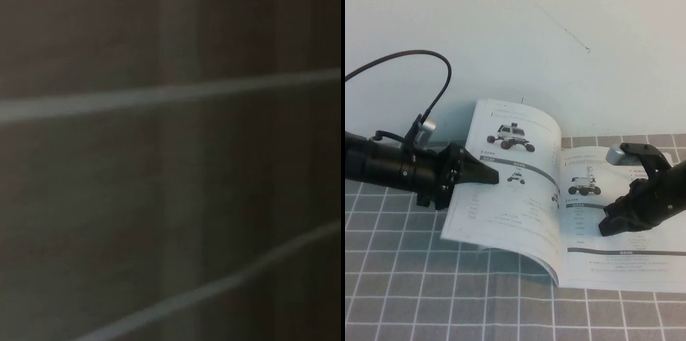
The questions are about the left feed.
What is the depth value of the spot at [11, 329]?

15.6 centimeters.

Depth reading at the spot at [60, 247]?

16.5 centimeters.

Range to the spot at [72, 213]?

16.7 centimeters.

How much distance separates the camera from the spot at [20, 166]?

15.8 centimeters.

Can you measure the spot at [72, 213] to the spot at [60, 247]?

0.8 centimeters.

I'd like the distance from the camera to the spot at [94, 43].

17.1 centimeters.

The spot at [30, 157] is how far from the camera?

16.0 centimeters.

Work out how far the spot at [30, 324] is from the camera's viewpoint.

16.0 centimeters.

